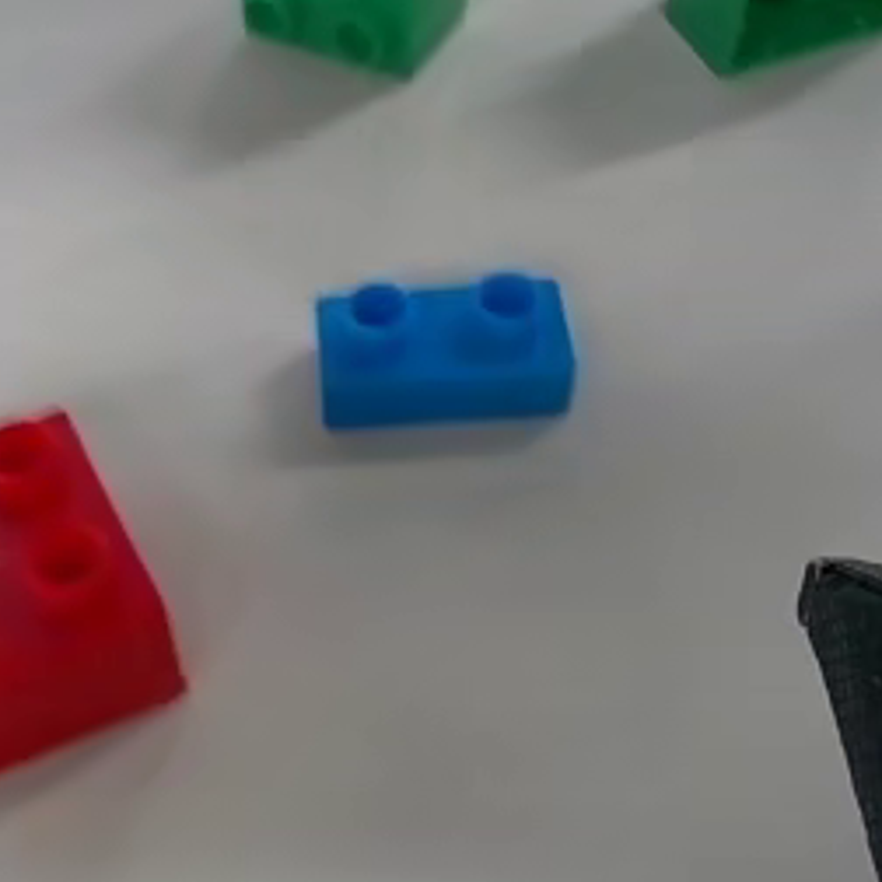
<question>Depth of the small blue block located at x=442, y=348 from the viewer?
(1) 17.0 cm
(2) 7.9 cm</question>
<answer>1</answer>
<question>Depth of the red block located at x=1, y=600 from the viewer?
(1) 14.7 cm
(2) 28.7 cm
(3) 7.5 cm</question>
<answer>1</answer>
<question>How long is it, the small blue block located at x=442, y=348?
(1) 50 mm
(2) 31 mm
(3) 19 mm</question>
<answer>2</answer>
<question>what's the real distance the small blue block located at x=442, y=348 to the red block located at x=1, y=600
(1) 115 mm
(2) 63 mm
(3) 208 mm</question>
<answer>2</answer>
